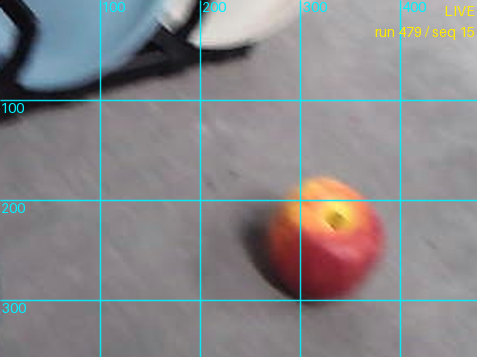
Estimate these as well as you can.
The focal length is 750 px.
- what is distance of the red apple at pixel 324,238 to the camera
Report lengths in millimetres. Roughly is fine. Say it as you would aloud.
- Four hundred fifty-nine millimetres
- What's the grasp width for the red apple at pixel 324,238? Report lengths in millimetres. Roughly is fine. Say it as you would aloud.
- Seventy-one millimetres
